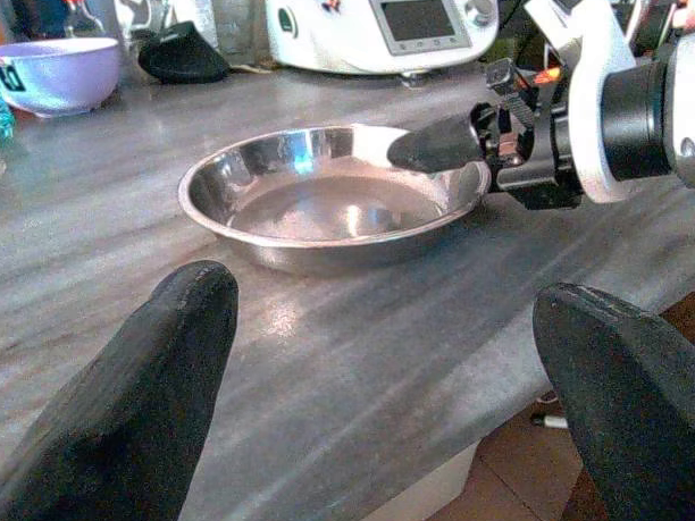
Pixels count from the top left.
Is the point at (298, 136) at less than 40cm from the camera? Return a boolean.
true
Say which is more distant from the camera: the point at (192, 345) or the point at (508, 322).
the point at (508, 322)
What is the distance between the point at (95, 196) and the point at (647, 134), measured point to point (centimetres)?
about 30.0cm
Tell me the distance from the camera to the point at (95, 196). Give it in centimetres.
about 29.3cm
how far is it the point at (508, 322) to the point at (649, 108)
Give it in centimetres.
about 9.6cm
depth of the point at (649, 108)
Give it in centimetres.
about 16.9cm
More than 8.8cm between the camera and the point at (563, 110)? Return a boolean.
true
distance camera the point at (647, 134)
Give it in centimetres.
about 17.2cm
